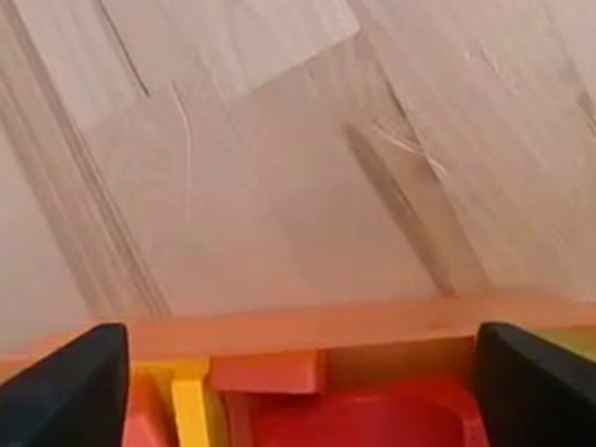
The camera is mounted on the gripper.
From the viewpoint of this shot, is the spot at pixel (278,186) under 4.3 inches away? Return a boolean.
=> false
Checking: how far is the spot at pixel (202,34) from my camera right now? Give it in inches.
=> 8.8 inches or so.
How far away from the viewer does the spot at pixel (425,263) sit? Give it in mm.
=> Close to 222 millimetres.
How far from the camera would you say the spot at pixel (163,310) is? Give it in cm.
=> Depth: 23.7 centimetres.
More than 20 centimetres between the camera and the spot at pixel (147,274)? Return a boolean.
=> true
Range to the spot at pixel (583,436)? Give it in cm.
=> 7.8 centimetres or so.
